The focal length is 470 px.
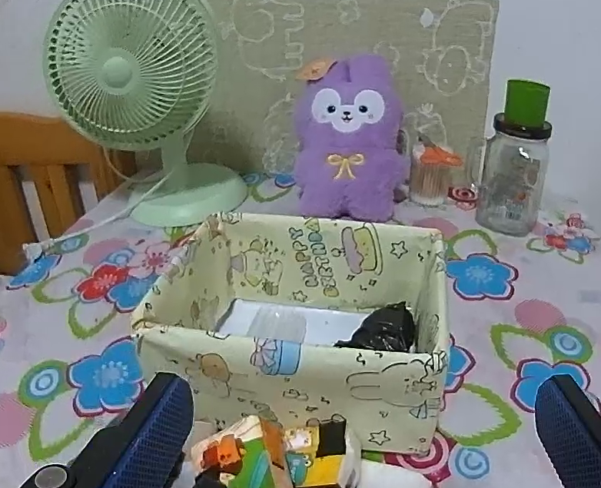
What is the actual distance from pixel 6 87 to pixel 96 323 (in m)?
0.623

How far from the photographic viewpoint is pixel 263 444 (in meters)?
0.251

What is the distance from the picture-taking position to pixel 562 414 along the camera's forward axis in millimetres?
90

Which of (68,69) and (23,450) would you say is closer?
(23,450)

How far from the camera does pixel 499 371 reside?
358mm

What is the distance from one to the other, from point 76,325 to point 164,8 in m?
0.331

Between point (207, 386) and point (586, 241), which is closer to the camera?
point (207, 386)

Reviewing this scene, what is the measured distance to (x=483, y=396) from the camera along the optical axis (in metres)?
0.338

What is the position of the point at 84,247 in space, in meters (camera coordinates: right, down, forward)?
(-0.276, 0.004, 0.561)

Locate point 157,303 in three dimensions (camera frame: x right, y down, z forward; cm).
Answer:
(-9.8, 4.0, 31.1)

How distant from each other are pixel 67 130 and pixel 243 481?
27.65 inches

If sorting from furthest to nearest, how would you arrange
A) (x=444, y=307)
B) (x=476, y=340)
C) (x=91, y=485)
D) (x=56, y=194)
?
1. (x=56, y=194)
2. (x=476, y=340)
3. (x=444, y=307)
4. (x=91, y=485)

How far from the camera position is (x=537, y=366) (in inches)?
14.11

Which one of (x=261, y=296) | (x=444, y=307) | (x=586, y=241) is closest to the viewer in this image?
(x=444, y=307)

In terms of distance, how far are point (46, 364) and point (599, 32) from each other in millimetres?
773

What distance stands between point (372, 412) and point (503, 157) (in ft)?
1.219

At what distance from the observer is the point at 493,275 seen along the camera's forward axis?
18.80 inches

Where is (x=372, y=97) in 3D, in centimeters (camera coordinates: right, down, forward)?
(8.8, -18.6, 57.7)

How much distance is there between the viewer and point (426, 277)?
360 millimetres

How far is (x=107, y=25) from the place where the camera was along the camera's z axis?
1.444ft

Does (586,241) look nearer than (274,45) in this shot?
Yes

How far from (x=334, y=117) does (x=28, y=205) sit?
69.6 cm

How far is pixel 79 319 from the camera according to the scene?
44.2 centimetres
